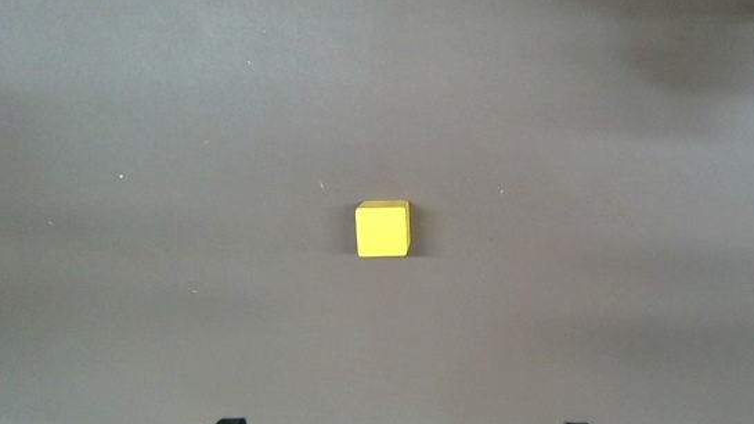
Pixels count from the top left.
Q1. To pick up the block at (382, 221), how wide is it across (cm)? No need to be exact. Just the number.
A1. 5

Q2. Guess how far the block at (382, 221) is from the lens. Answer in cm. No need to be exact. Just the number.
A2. 53

